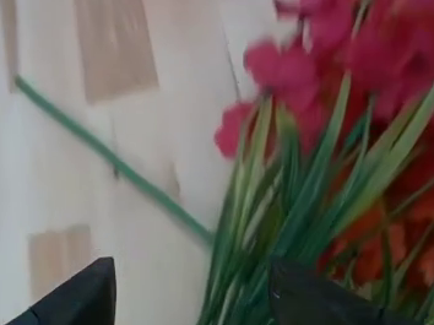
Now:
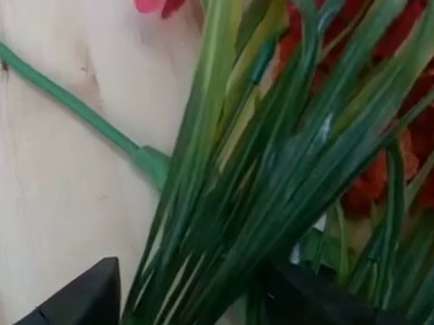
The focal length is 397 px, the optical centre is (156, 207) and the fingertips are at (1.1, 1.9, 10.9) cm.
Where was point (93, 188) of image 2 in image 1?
[174, 261]
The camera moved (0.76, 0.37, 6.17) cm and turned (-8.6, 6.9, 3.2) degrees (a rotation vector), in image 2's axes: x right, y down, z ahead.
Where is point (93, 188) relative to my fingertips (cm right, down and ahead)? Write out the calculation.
Same point in image 1: (174, 261)
Lens distortion: small
Without the rotation = (174, 261) rotated by (8.6, -6.9, -3.2) degrees = (127, 201)
Disparity in x = 127 - 93 = 34 px
Pixels from centre = 127 - 156 = -29 px
Depth = (focal length · move right - pixels from centre · move ahead) / disparity = (397 · 0.76 - (-29) · 6.17) / 34 = (301.72 - (-178.93)) / 34 = 480.65 / 34 = 14.1 cm
Right of the camera = (x - centre x) · depth / focal length = (93 - 156) · 14.1 / 397 = -2.2 cm
Down from the camera = (y - centre y) · depth / focal length = (188 - 207) · 14.1 / 397 = -0.7 cm
From the fingertips = (right, down, depth) - fingertips = (-2.2, -0.7, 14.1) - (1.1, 1.9, 10.9) = (-3.3, -2.6, 3.2) cm
Would closing now pinch that exact spot? no
